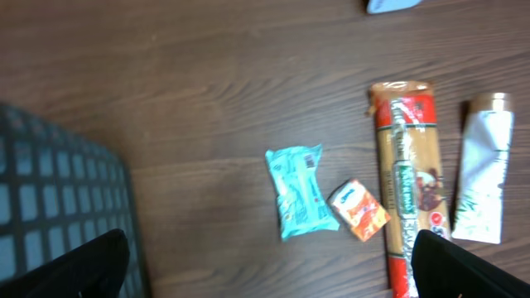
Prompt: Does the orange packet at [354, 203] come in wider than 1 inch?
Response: yes

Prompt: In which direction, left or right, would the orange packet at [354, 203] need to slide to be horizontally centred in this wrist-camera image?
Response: left

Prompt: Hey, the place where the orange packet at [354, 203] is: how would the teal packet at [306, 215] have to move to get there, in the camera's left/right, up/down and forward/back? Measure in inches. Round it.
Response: right 3 inches / up 1 inch / forward 0 inches

